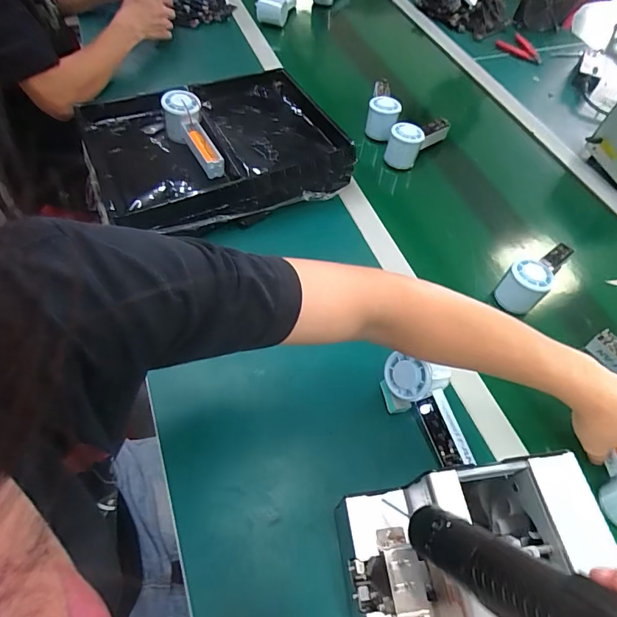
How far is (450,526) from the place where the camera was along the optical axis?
0.818ft

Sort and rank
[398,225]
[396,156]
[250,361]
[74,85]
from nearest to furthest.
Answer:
[250,361] < [396,156] < [398,225] < [74,85]

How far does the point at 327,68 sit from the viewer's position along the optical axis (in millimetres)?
1085

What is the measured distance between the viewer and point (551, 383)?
1.288ft

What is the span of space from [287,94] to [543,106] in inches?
22.54

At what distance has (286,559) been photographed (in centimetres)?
40.4

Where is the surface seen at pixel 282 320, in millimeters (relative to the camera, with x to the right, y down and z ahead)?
(-20, 9, 316)

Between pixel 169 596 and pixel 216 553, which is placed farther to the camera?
pixel 169 596

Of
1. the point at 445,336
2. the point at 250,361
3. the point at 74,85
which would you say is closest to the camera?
the point at 445,336

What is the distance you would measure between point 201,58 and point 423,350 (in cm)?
96.8

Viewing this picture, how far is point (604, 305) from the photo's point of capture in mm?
703

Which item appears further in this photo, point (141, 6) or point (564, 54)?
point (564, 54)

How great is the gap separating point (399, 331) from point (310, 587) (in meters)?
0.25

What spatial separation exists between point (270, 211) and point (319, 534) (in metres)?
0.45

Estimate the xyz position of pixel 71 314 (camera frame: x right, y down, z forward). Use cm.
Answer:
(-12.8, 0.3, 22.5)

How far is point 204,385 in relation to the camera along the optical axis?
0.49 metres

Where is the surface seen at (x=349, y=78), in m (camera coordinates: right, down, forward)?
(0.107, -0.605, 1.095)

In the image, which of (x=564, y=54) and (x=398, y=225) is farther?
(x=564, y=54)

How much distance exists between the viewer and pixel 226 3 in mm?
1055

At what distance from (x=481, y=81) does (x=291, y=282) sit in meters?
0.91

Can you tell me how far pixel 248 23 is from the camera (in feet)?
3.33

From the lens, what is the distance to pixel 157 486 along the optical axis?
591mm
